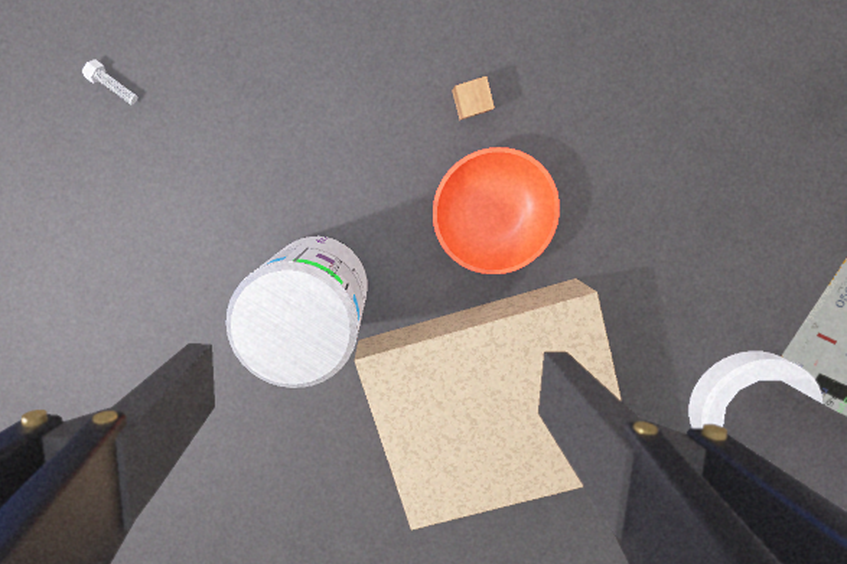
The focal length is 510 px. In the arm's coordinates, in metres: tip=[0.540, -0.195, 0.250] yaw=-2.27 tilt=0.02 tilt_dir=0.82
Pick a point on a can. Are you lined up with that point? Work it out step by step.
Can: pixel (299, 313)
Going straight down, the gripper lands at: (387, 257)
Gap right in the image ≈ -0.047 m
Gap up in the image ≈ -0.013 m
Image right, in the arm's axes = (cos(yaw), sin(yaw)) = (cos(-2.27), sin(-2.27)) = (-0.644, -0.765)
Image up, in the arm's axes = (-sin(yaw), cos(yaw)) = (0.765, -0.644)
Move = gap right × image right + gap up × image up = -0.047 × (-0.644, -0.765) + (-0.013) × (0.765, -0.644) = (0.020, 0.044) m
Goal = tip + move = (0.540, -0.195) + (0.020, 0.044) = (0.560, -0.151) m
Distance to move = √(0.020² + 0.044²) = 0.048 m
Lined up (within 0.02 m)? 0.048 ≥ 0.02, so no
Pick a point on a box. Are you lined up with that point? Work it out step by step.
Box: pixel (479, 400)
Going straight down, the gripper lands at: (387, 257)
Gap right in the image ≈ 0.068 m
Gap up in the image ≈ -0.093 m
Image right, in the arm's axes = (cos(yaw), sin(yaw)) = (cos(-2.27), sin(-2.27)) = (-0.644, -0.765)
Image up, in the arm's axes = (-sin(yaw), cos(yaw)) = (0.765, -0.644)
Move = gap right × image right + gap up × image up = 0.068 × (-0.644, -0.765) + (-0.093) × (0.765, -0.644) = (-0.115, 0.008) m
Goal = tip + move = (0.540, -0.195) + (-0.115, 0.008) = (0.425, -0.187) m
Distance to move = √((-0.115)² + 0.008²) = 0.115 m
Lined up (within 0.02 m)? 0.115 ≥ 0.02, so no
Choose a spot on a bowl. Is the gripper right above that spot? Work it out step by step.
Bowl: pixel (495, 211)
Going straight down, the gripper lands at: (387, 257)
Gap right in the image ≈ 0.078 m
Gap up in the image ≈ 0.037 m
Image right, in the arm's axes = (cos(yaw), sin(yaw)) = (cos(-2.27), sin(-2.27)) = (-0.644, -0.765)
Image up, in the arm's axes = (-sin(yaw), cos(yaw)) = (0.765, -0.644)
Move = gap right × image right + gap up × image up = 0.078 × (-0.644, -0.765) + 0.037 × (0.765, -0.644) = (-0.022, -0.083) m
Goal = tip + move = (0.540, -0.195) + (-0.022, -0.083) = (0.518, -0.278) m
Distance to move = √((-0.022)² + (-0.083)²) = 0.086 m
Lined up (within 0.02 m)? 0.086 ≥ 0.02, so no
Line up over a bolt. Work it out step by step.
Bolt: pixel (100, 75)
Going straight down, the gripper lands at: (387, 257)
Gap right in the image ≈ -0.201 m
Gap up in the image ≈ 0.124 m
Image right, in the arm's axes = (cos(yaw), sin(yaw)) = (cos(-2.27), sin(-2.27)) = (-0.644, -0.765)
Image up, in the arm's axes = (-sin(yaw), cos(yaw)) = (0.765, -0.644)
Move = gap right × image right + gap up × image up = -0.201 × (-0.644, -0.765) + 0.124 × (0.765, -0.644) = (0.224, 0.074) m
Goal = tip + move = (0.540, -0.195) + (0.224, 0.074) = (0.764, -0.121) m
Distance to move = √(0.224² + 0.074²) = 0.236 m
Lined up to begin with (within 0.02 m)? 0.236 ≥ 0.02, so no
